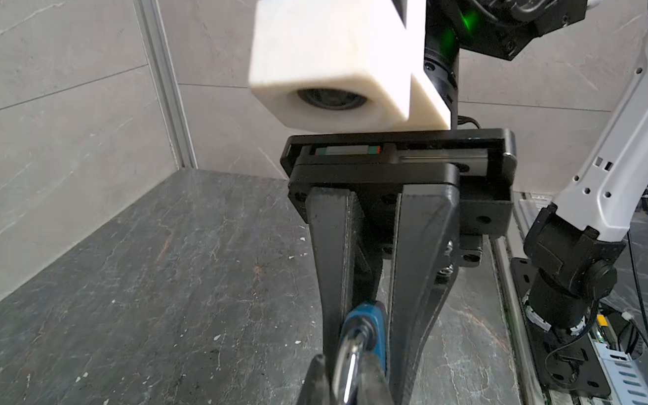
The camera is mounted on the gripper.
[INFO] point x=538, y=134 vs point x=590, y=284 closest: Point x=590, y=284
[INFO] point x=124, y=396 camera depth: 0.393 m
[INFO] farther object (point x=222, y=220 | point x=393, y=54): Point x=222, y=220
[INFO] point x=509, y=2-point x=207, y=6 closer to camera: Point x=509, y=2
